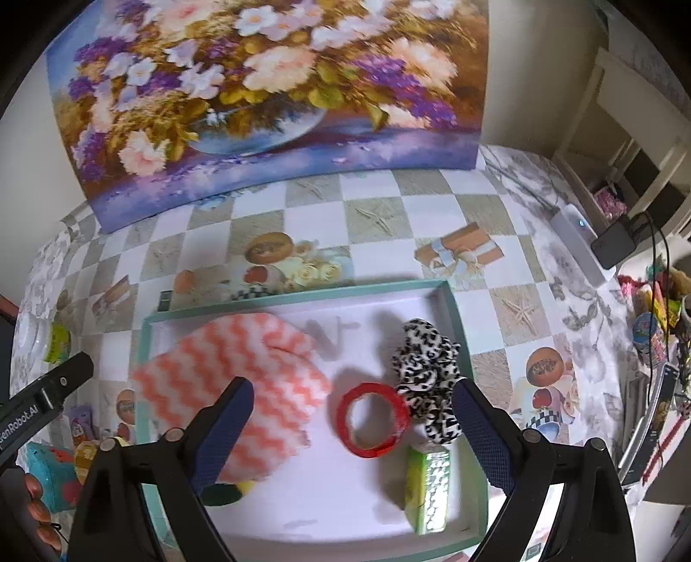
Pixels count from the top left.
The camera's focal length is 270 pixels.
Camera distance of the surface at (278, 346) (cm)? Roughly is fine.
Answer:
17
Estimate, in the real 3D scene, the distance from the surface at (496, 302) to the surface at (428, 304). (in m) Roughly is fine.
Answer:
0.07
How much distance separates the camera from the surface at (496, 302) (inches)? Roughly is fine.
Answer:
9
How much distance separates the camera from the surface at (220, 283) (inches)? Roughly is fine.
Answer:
10
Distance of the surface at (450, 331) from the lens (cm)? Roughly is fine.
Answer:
21
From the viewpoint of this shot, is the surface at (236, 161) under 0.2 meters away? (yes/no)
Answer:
No.
